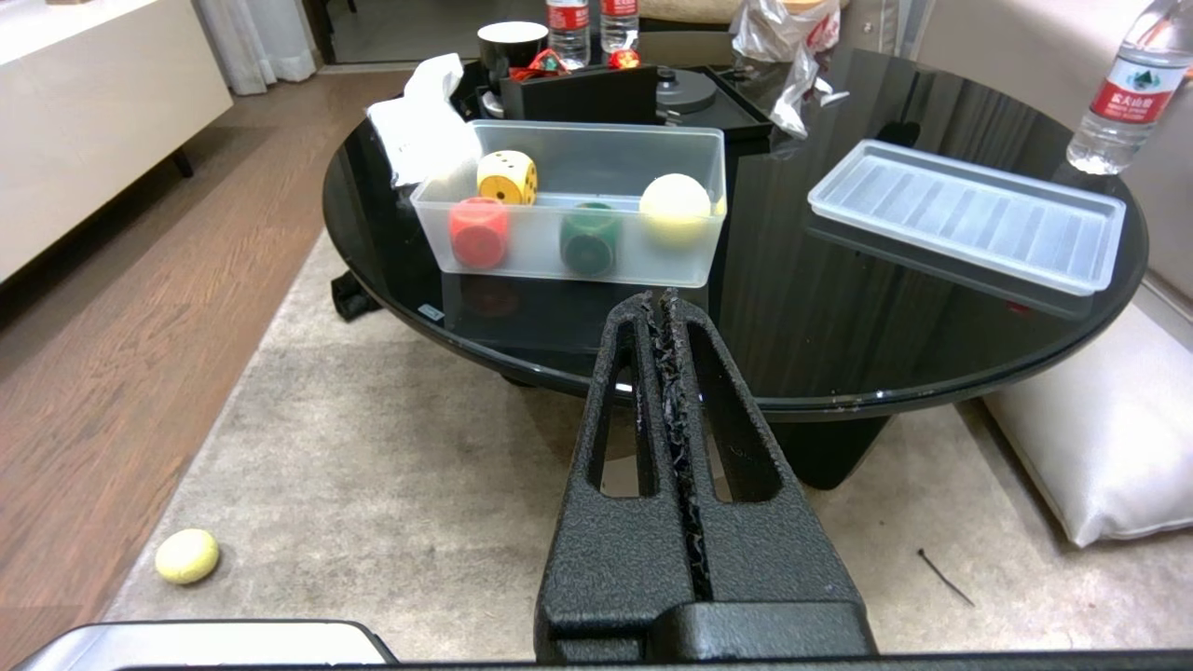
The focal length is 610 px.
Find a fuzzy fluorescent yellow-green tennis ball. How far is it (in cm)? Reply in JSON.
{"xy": [188, 553], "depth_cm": 74.6}
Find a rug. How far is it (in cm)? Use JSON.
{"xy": [370, 486], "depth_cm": 87.9}
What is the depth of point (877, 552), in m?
0.787
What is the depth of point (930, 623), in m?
0.719
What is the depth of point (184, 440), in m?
0.957
